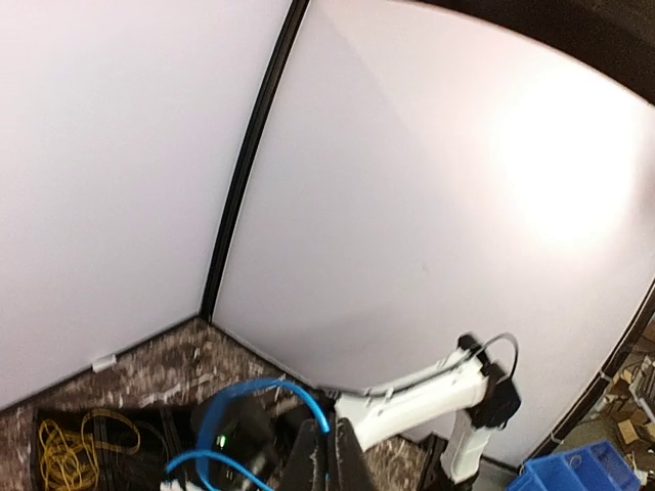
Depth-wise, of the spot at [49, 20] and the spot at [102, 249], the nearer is the spot at [49, 20].
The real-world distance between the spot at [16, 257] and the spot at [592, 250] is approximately 106 cm.
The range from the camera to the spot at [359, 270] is 80 cm.
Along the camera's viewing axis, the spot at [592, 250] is 58 cm out.
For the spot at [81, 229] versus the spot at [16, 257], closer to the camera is the spot at [16, 257].
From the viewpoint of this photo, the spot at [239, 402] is 31 cm away.
